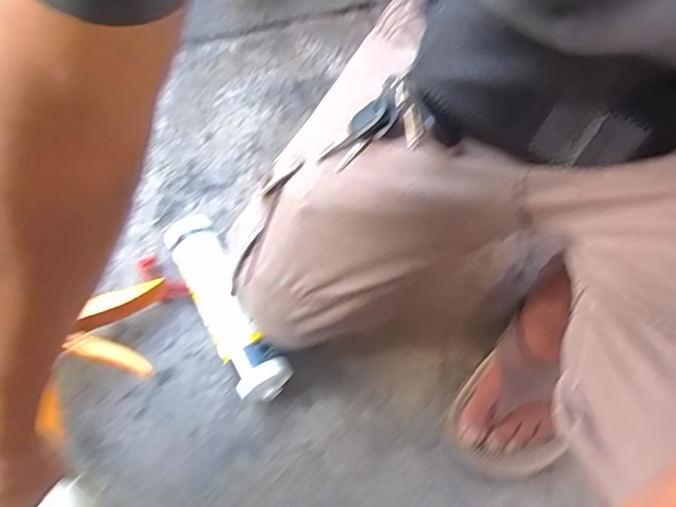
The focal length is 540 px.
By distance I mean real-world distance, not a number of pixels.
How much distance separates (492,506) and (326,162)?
0.37 metres

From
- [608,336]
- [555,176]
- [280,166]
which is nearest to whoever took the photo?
[608,336]

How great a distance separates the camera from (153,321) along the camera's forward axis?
62.5 cm

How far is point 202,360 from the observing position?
0.60 m

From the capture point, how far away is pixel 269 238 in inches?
19.35

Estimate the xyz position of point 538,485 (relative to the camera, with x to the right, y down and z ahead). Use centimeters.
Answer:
(19.7, 22.9, 53.2)

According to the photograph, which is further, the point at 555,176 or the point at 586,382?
the point at 555,176

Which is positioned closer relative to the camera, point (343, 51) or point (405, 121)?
point (405, 121)

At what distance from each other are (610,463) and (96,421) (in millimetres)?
507

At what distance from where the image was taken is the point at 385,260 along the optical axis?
43.7cm

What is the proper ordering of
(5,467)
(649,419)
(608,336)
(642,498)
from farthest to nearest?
(5,467) → (608,336) → (649,419) → (642,498)

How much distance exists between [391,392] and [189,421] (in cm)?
21.3

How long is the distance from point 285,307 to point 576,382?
11.26 inches

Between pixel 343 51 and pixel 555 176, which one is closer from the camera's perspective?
pixel 555 176

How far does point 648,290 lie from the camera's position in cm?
25.0

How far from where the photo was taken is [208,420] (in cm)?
56.3

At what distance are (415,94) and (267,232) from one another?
18.6 cm

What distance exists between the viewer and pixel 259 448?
0.55 meters

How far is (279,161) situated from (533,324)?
287 mm

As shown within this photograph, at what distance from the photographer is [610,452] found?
217 millimetres

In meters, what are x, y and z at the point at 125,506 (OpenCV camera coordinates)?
(-0.199, 0.237, 0.514)

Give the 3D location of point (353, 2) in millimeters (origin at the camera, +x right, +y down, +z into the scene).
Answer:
(26, -434, 939)

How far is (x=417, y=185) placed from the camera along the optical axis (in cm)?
39.0
